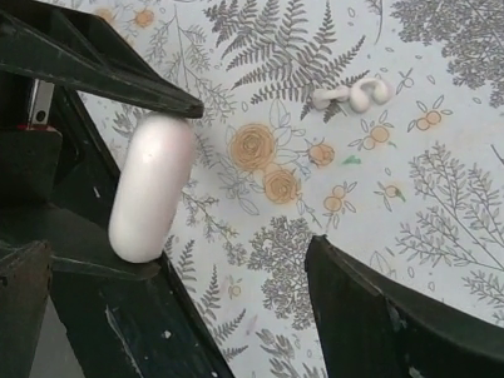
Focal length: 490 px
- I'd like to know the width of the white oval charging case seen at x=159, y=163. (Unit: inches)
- 1in
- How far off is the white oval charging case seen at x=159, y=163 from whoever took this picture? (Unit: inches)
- 7in
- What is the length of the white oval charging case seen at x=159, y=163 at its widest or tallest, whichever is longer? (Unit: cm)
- 6cm
